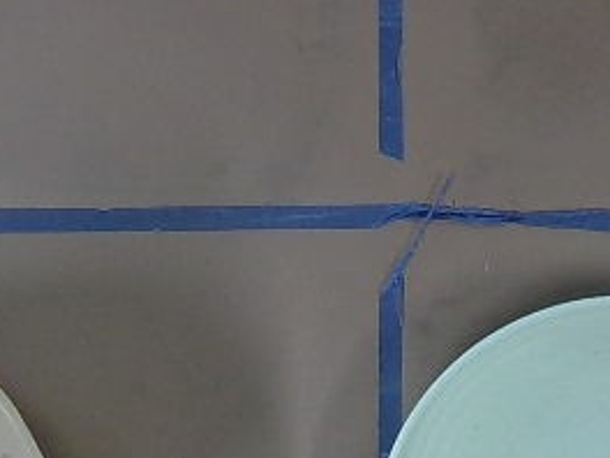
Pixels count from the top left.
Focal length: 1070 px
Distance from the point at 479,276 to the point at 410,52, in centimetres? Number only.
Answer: 9.6
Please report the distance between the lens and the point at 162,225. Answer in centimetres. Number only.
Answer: 44.4
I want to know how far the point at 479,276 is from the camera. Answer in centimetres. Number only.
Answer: 44.6
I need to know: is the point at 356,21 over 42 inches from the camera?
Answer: no
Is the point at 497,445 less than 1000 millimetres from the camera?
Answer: yes
